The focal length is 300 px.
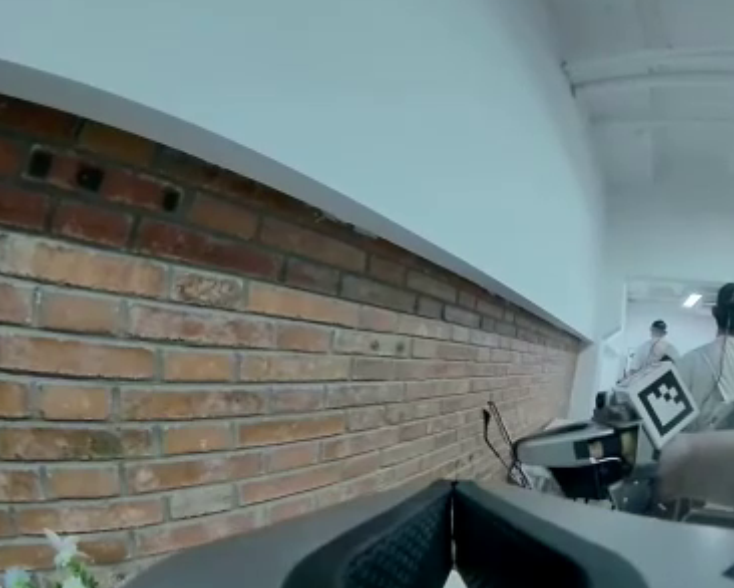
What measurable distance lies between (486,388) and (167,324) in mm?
1055

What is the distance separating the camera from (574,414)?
7.208ft

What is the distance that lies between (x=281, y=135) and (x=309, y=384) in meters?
0.430

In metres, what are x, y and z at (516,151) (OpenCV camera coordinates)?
(0.462, -0.483, 0.873)

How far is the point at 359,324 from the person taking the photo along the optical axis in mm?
669

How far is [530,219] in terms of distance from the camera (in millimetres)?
966

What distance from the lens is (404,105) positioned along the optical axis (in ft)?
1.740

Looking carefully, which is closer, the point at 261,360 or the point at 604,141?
the point at 261,360

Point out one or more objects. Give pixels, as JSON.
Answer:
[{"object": "glasses", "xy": [500, 436]}]

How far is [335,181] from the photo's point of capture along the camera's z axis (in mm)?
450

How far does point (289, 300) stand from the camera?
22.17 inches

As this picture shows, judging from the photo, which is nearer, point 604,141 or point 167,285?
point 167,285

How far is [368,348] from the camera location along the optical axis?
685 mm

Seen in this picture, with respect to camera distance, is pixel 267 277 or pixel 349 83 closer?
pixel 349 83

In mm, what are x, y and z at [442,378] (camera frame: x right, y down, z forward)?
(226, 259, 879)

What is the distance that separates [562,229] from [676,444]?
1.350 m

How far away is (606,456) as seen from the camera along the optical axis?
0.209m

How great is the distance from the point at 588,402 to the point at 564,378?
1.963ft
